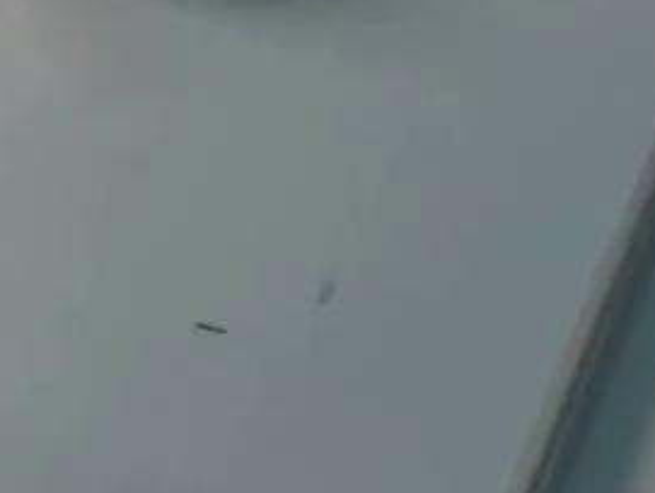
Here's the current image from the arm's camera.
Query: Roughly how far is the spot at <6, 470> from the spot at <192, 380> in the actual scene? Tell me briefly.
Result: The spot at <6, 470> and the spot at <192, 380> sit about 6.6 cm from each other.
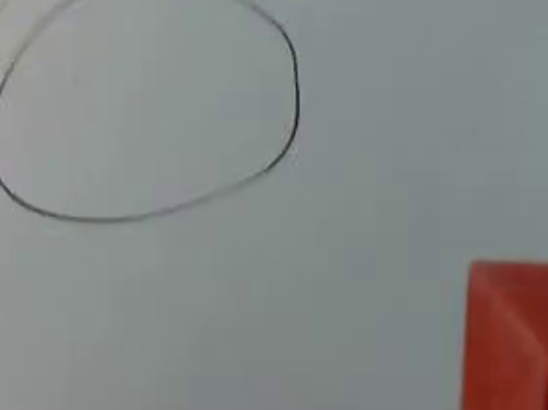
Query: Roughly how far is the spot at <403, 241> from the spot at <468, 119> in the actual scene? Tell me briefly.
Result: The spot at <403, 241> and the spot at <468, 119> sit about 6.6 cm from each other.
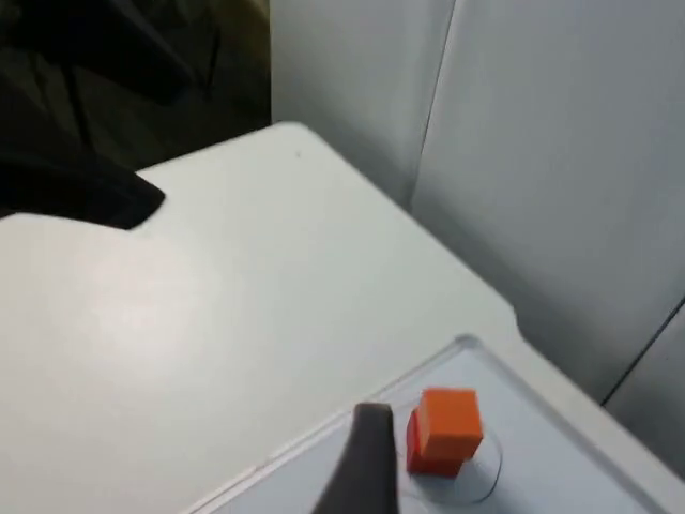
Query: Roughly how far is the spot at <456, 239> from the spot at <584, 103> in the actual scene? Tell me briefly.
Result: The spot at <456, 239> and the spot at <584, 103> sit about 32.4 cm from each other.
